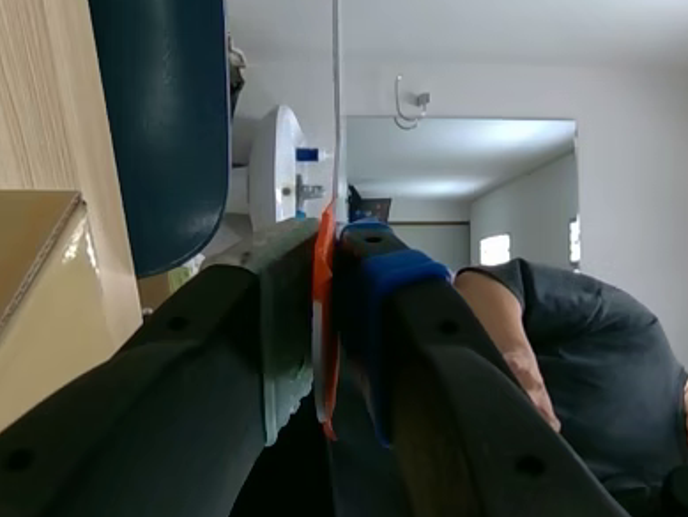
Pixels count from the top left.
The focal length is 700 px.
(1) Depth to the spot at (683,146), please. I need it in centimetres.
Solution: 259.4 cm.
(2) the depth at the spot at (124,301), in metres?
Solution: 0.561 m.
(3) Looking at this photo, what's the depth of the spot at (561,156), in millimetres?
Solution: 2739 mm.
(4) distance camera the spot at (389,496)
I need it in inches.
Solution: 36.8 in.
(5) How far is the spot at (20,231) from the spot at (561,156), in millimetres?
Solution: 2773 mm.
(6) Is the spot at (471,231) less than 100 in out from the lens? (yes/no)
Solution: No.
